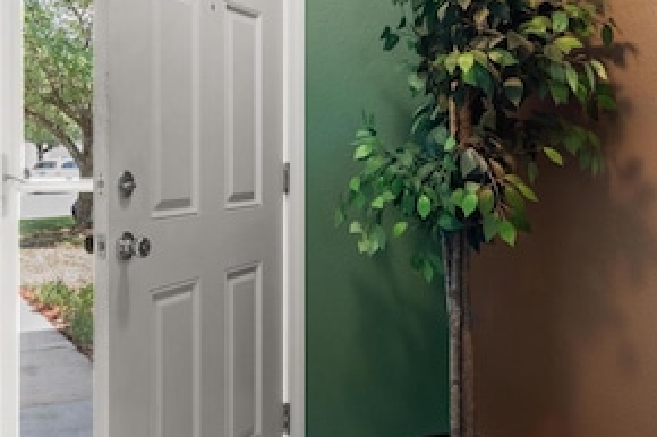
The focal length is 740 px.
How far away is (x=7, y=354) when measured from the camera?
7.09 feet

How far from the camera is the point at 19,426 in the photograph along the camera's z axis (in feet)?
7.38

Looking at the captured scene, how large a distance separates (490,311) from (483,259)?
0.19 meters

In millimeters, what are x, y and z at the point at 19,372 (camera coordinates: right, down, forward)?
(-951, 474, 2206)

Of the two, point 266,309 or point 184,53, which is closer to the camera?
point 184,53

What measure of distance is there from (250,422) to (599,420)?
1075 millimetres

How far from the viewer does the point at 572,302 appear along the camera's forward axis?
256cm

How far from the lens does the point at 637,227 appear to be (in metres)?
2.35

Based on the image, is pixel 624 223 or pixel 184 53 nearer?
pixel 184 53

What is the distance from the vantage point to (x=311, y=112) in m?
2.56

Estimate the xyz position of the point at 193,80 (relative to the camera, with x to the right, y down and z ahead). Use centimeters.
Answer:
(-37, -38, 196)

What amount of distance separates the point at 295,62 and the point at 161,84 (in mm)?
759

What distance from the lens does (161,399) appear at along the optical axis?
189 centimetres

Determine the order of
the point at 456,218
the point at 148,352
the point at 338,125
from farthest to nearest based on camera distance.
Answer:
the point at 338,125 → the point at 456,218 → the point at 148,352

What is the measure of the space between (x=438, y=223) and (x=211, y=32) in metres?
0.84

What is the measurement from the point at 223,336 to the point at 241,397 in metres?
0.23

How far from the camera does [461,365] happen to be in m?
2.35

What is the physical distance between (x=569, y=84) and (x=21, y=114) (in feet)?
5.21

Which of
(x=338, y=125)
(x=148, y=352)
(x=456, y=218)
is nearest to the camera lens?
(x=148, y=352)

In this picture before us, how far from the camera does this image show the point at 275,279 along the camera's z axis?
8.07 feet

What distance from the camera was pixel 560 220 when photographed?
8.42 feet

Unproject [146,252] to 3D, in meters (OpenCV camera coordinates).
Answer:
(-0.45, 0.08, 1.77)
